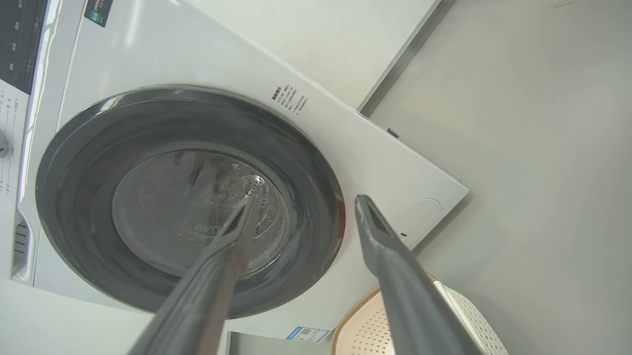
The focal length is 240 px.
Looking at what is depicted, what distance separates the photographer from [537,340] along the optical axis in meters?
0.33

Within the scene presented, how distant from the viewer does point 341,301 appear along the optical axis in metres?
0.61

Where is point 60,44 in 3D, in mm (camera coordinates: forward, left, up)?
(280, 316, 188)

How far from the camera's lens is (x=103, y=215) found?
0.39 metres

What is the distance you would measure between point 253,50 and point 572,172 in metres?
0.52

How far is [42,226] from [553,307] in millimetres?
776

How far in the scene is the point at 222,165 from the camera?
43.3cm

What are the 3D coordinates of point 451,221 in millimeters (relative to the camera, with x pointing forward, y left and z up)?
(535, -300, -55)

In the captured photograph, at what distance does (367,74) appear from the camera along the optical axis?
0.91 metres

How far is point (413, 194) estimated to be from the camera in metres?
0.48

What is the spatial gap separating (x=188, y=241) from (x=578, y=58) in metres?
0.84

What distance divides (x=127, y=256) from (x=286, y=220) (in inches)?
11.89

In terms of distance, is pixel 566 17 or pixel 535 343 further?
pixel 566 17

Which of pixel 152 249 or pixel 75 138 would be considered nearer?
pixel 75 138

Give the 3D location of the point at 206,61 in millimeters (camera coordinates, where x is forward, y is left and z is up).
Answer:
(319, 146, 179)

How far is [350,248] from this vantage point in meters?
0.51

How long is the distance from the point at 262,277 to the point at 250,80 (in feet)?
1.28

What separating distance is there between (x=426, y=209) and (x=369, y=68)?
64.8 cm

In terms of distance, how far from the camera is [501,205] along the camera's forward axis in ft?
1.48

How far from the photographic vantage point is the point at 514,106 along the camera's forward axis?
505 millimetres

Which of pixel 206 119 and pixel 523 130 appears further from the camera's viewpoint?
pixel 523 130
